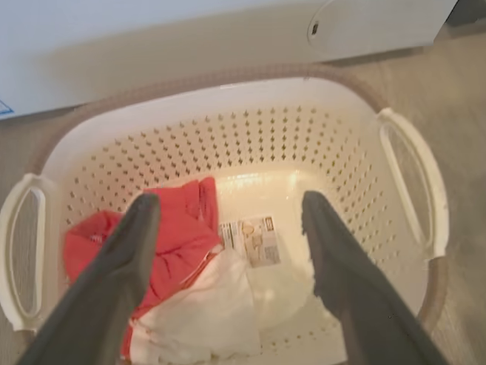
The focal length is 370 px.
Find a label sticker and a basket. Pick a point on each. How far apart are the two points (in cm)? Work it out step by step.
Label sticker: pixel (248, 235), depth ≈ 38.6 cm
Basket: pixel (285, 130), depth ≈ 35.5 cm
Difference in the image plane ≈ 11.4 cm
Depth difference = 38.6 - 35.5 = 3.1 cm
Straight-line distance = √(difference in the image plane² + depth difference²) = √(11.4² + 3.1²) = 11.8 cm
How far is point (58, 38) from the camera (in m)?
0.341
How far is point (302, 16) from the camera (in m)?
0.366
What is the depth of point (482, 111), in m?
0.433
